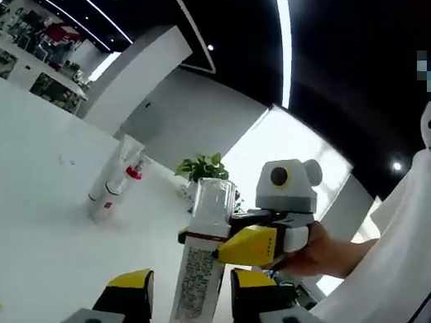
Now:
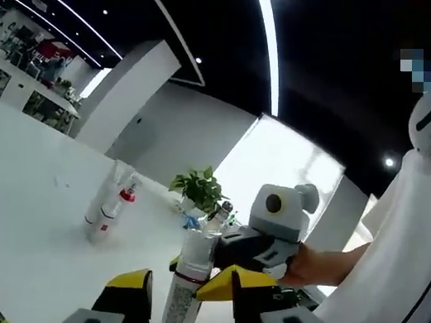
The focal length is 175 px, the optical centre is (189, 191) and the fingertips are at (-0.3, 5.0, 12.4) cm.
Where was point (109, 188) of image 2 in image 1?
[115, 165]
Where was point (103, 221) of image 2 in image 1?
[107, 198]
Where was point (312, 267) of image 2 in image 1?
[326, 251]
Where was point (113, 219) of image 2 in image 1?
[118, 196]
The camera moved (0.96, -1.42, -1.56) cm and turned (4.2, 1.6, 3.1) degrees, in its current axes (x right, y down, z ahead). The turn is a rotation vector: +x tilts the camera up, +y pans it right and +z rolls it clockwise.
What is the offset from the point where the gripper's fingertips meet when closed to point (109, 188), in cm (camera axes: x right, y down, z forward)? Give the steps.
Match in image 1: (115, 165)
Lens distortion: small
With the camera's turn undone = (115, 165) rotated by (-4.2, -1.6, -3.1) degrees = (109, 182)
Disparity in y = 182 - 188 = -6 px, too small to triangulate
Depth ≈ 33.2 cm
Right of the camera ≈ -16.4 cm
Down from the camera ≈ -0.6 cm
From the fingertips = (right, down, depth) - fingertips = (-16.4, -0.6, 33.2) - (-0.3, 5.0, 12.4) = (-16.1, -5.6, 20.8) cm
Between the fingers? no
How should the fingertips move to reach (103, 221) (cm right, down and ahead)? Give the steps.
Match in image 1: (107, 198)
Lens distortion: too large to triangulate
Depth ≈ 32.6 cm
Right of the camera ≈ -17.7 cm
Down from the camera ≈ 6.2 cm
From the fingertips = (right, down, depth) - fingertips = (-17.7, 6.2, 32.6) - (-0.3, 5.0, 12.4) = (-17.4, 1.2, 20.2) cm
Between the fingers? no
